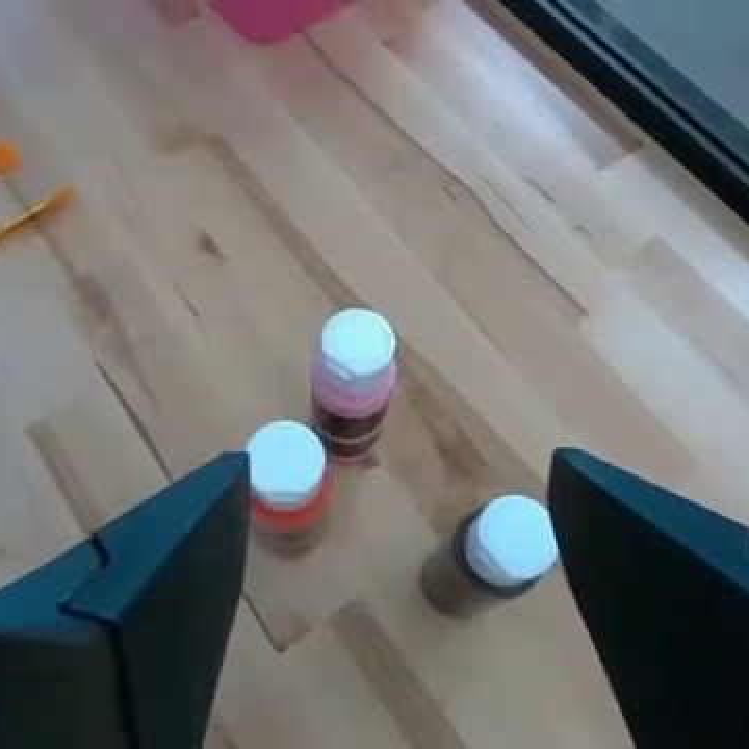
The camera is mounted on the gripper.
Suppose a robot labels objects in order along a horizontal pass, and the white cap located at (510,533) gets an earlier label than the small pink-banded bottle located at (352,373). Did it start at the left or right?
right
To swap the white cap located at (510,533) and the small pink-banded bottle located at (352,373), which way should someone at the camera slide the small pink-banded bottle located at (352,373), left or right?
right
